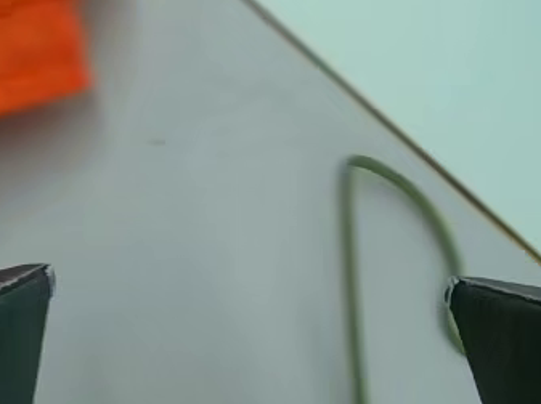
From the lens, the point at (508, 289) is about 9 cm away.
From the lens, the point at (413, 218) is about 24 cm away.
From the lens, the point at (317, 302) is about 21 cm away.
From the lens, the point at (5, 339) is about 7 cm away.
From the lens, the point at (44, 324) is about 9 cm away.
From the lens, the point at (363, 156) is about 25 cm away.
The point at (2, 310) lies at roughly 7 cm from the camera.
